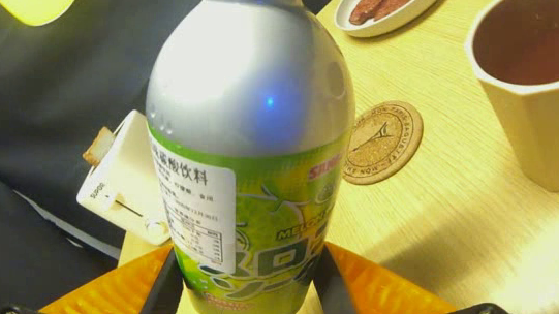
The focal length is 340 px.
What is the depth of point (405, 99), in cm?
31.3
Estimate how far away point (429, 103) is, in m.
0.283
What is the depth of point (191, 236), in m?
0.102
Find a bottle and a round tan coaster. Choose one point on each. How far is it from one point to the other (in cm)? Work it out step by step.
Bottle: pixel (247, 101), depth ≈ 7.7 cm
Round tan coaster: pixel (390, 125), depth ≈ 30.2 cm
Offset in the image plane ≈ 13.2 cm
Depth offset = 30.2 - 7.7 = 22.5 cm
Total distance = √(offset in the image plane² + depth offset²) = √(13.2² + 22.5²) = 26.1 cm
